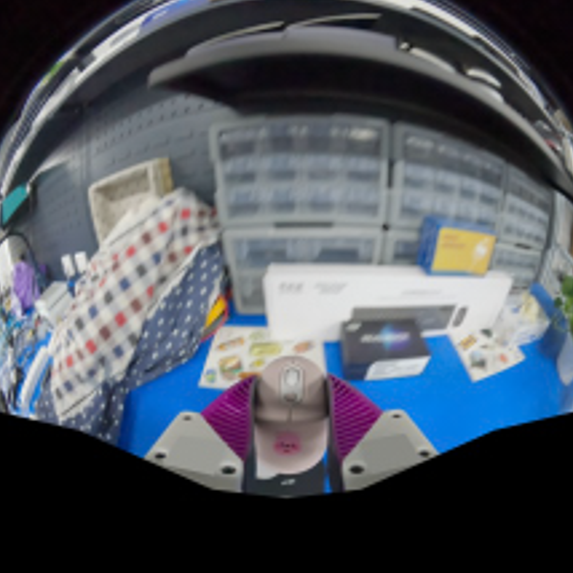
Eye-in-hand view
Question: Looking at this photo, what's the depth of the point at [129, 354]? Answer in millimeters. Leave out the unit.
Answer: 315

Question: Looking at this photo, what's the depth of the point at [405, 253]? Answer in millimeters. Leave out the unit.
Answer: 391

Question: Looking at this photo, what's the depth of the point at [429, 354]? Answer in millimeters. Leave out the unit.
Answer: 318

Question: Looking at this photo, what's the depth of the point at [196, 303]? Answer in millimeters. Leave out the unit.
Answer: 389

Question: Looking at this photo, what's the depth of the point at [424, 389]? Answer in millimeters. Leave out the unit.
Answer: 315

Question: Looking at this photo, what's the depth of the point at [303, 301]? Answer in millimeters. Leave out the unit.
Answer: 390

